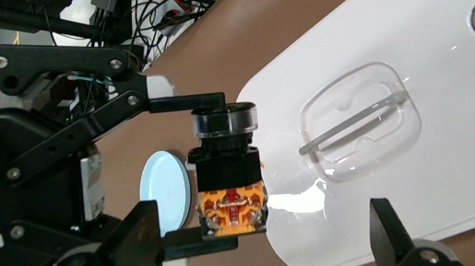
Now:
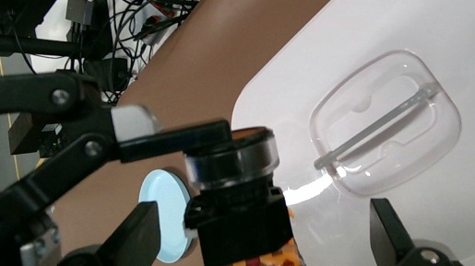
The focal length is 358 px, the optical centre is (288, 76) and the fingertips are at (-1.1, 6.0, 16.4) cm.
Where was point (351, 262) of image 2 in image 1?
[322, 237]
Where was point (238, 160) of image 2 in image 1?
[228, 120]
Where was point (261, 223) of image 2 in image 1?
[239, 165]
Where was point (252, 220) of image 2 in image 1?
[233, 162]
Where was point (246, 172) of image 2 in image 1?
[233, 129]
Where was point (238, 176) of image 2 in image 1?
[227, 131]
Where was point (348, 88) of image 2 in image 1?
[335, 90]
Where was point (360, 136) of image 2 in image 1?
[338, 128]
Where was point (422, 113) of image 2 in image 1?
[391, 116]
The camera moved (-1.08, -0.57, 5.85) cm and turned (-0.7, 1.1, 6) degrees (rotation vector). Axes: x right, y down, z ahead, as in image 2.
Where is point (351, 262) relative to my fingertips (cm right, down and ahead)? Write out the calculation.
Match in image 1: (322, 237)
Lens distortion: small
Without the rotation = (322, 237) rotated by (0.7, -1.1, -6) degrees = (331, 227)
Shift in y = 227 - 262 = -35 px
Pixels from centre = 227 - 76 = 151 px
Depth = (focal length · move down - pixels from centre · move ahead) / shift = (358 · (-0.57) - 151 · 5.85) / (-35) = (-204.06 - 883.35) / (-35) = -1087.41 / (-35) = 31.1 cm
Right of the camera ≈ 5.6 cm
Down from the camera ≈ 16.4 cm
From the fingertips = (right, down, depth) - fingertips = (5.6, 16.4, 31.1) - (-1.1, 6.0, 16.4) = (6.7, 10.4, 14.7) cm
Would the fingertips close on that exact spot? no
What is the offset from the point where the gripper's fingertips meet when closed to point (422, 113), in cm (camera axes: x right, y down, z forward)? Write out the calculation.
Match in image 1: (391, 116)
Lens distortion: small
Without the rotation = (391, 116) rotated by (0.7, -1.1, -6) degrees = (387, 101)
Shift in x = 387 - 422 = -35 px
Pixels from centre = 387 - 288 = 99 px
Depth = (focal length · move right - pixels from centre · move ahead) / shift = (358 · (-1.08) - 99 · 5.85) / (-35) = (-386.64 - 579.15) / (-35) = -965.79 / (-35) = 27.6 cm
Right of the camera = (x - centre x) · depth / focal length = (422 - 288) · 27.6 / 358 = 10.3 cm
Down from the camera = (y - centre y) · depth / focal length = (113 - 76) · 27.6 / 358 = 2.9 cm
From the fingertips = (right, down, depth) - fingertips = (10.3, 2.9, 27.6) - (-1.1, 6.0, 16.4) = (11.4, -3.1, 11.2) cm
Would the fingertips close on that exact spot? no
